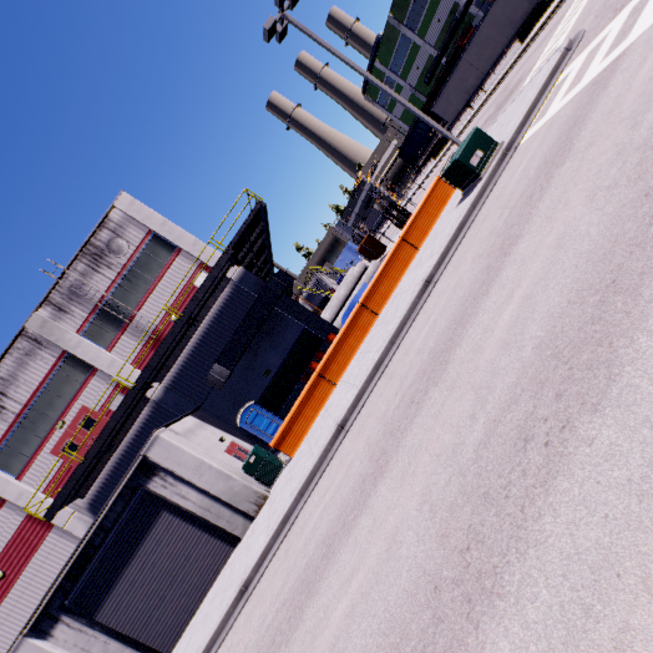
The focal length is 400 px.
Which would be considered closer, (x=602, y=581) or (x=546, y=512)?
(x=602, y=581)

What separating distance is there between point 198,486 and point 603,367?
578 inches

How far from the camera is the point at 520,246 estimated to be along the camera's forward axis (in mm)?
7198

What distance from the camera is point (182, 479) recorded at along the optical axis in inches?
594

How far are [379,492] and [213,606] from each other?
31.9 feet

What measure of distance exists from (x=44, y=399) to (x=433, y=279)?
71.8 feet

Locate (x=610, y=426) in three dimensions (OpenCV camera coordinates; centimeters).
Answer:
(232, 82, 307)

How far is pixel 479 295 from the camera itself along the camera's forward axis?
766cm

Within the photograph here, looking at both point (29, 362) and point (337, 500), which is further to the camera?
point (29, 362)

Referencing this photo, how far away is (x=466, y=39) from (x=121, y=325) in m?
48.1

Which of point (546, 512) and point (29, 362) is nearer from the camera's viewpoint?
point (546, 512)

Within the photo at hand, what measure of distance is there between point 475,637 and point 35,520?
2616 cm

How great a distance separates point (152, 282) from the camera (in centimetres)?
2345

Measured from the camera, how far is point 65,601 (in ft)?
48.3

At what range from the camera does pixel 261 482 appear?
51.6 feet

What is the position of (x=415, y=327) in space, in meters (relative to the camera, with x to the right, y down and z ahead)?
(2.48, 0.03, 10.82)

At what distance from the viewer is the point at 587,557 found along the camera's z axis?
8.53 ft

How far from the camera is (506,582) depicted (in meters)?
3.10

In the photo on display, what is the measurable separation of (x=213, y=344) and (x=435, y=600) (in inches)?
833

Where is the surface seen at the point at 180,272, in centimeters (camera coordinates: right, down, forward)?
(-829, -305, 2364)

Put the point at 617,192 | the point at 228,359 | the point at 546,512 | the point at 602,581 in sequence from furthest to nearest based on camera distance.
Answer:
the point at 228,359
the point at 617,192
the point at 546,512
the point at 602,581

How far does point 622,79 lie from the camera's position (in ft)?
24.2

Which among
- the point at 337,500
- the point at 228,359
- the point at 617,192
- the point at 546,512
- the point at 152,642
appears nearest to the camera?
the point at 546,512
